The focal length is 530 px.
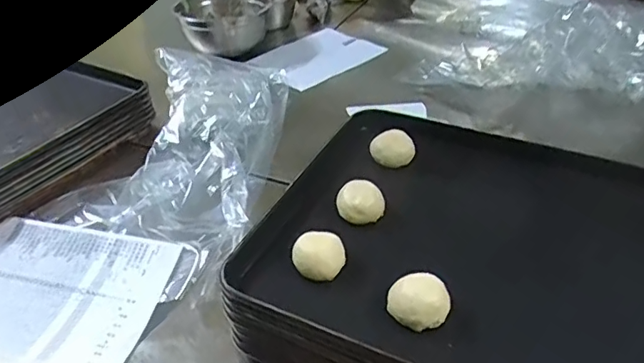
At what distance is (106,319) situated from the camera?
0.635 metres

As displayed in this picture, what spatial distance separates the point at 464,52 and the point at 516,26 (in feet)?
0.709

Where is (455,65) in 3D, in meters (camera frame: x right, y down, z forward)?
(0.282, -0.244, 1.125)

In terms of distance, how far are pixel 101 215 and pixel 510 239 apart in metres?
0.581

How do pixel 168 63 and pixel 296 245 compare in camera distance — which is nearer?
pixel 296 245

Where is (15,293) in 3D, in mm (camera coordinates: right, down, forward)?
(-383, 140, 667)

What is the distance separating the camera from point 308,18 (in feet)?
4.556

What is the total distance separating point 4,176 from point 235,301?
435 millimetres

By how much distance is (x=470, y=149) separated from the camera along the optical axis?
2.442 feet

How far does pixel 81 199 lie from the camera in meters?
0.814

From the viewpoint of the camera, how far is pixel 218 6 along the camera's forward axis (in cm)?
121.6

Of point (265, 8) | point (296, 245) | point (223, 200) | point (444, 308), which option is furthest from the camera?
point (265, 8)

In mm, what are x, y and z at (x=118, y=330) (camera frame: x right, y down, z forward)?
(-237, 173, 622)

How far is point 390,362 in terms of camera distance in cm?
48.1

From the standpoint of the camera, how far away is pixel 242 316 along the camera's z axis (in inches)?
21.73

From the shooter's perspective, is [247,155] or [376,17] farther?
[376,17]

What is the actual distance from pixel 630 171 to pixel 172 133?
0.650 meters

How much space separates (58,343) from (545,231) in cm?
60.8

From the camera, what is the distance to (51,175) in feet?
2.691

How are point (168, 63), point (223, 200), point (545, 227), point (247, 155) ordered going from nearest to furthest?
point (545, 227)
point (223, 200)
point (247, 155)
point (168, 63)

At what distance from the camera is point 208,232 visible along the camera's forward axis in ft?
2.351

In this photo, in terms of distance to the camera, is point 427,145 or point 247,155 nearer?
point 427,145

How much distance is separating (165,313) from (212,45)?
70.1 cm
